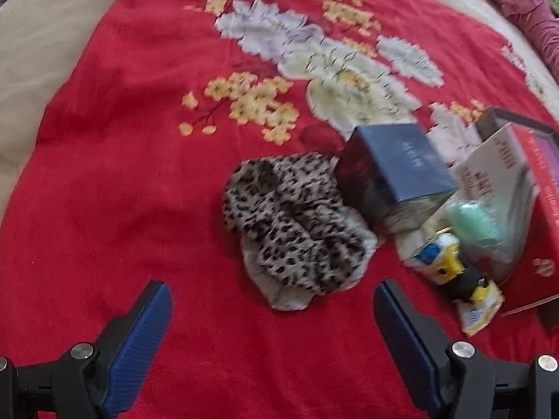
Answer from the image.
If the dark blue box at (399,170) had to be moved to sit on the centre marker, should it go right or left? -> left
To slide the dark blue box at (399,170) away from the centre of the photo, which side of it should you push on, left or right? -> left
